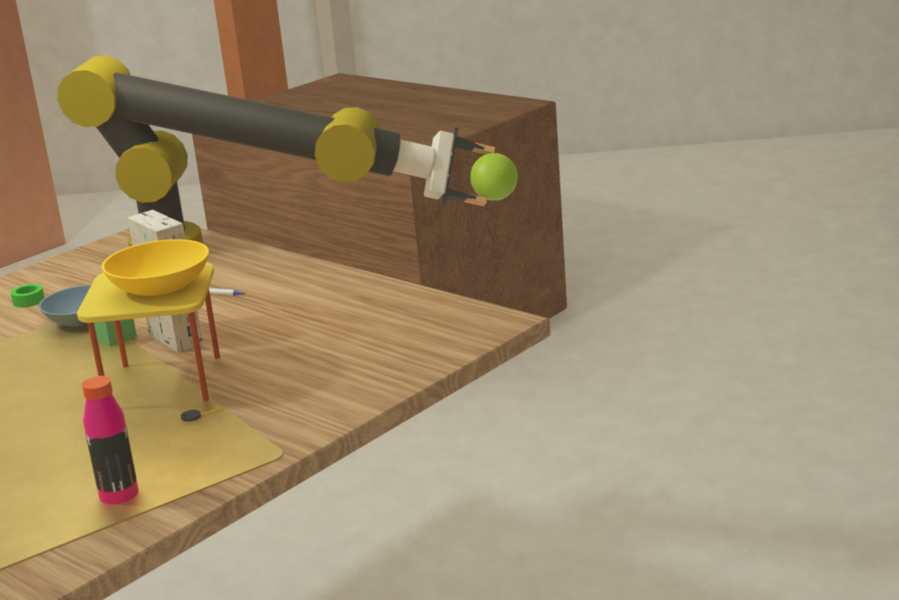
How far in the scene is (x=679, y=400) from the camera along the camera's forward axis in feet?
10.516

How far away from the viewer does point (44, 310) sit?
1940mm

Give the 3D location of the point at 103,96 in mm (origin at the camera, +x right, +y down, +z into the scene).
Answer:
(-520, -306, 2052)

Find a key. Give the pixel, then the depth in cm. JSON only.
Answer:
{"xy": [197, 414], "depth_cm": 164.0}

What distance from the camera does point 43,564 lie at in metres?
1.371

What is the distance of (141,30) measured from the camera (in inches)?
193.07

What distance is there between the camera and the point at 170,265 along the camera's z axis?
172.5cm

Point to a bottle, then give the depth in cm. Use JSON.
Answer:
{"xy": [108, 442], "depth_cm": 143.7}

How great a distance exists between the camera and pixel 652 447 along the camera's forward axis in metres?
3.009

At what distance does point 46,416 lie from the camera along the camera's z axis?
1675 mm

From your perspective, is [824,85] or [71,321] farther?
[824,85]

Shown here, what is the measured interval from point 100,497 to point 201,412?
8.05 inches

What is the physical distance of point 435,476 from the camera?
2973 mm

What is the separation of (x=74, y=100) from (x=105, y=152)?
311.6 centimetres

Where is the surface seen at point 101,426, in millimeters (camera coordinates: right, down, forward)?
(-365, 133, 1429)

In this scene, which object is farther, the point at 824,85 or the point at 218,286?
the point at 824,85

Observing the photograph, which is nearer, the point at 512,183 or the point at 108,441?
the point at 108,441

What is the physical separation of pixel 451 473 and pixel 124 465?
1575 millimetres

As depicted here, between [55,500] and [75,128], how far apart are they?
3785 millimetres
